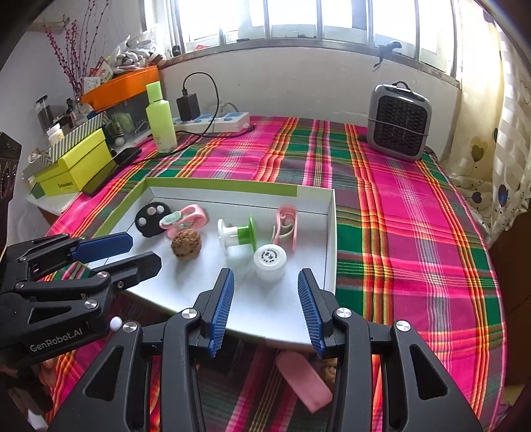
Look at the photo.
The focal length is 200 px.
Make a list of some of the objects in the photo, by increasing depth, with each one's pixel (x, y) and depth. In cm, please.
1. white shallow box: [273, 313], 14.8 cm
2. white round container: [270, 260], 16.0 cm
3. green white plastic spool: [228, 237], 17.4 cm
4. pink plastic clip: [286, 227], 19.0 cm
5. pink plastic clip: [192, 216], 20.1 cm
6. black round object: [147, 220], 20.2 cm
7. gray portable heater: [399, 119], 25.8 cm
8. light green bottle: [158, 113], 31.7 cm
9. orange lidded storage box: [116, 90], 36.4 cm
10. white power strip: [235, 122], 39.3 cm
11. black power adapter: [189, 109], 41.8 cm

